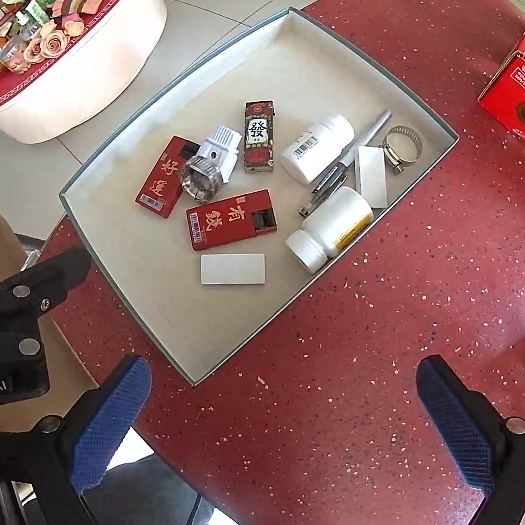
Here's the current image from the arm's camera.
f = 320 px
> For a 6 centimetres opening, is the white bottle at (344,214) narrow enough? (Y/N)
Y
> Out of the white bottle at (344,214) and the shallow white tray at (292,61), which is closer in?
the white bottle
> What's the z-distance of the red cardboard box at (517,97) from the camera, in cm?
about 21.2 centimetres
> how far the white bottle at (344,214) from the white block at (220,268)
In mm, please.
about 106 millimetres
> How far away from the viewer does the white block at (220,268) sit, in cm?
about 25.3 centimetres
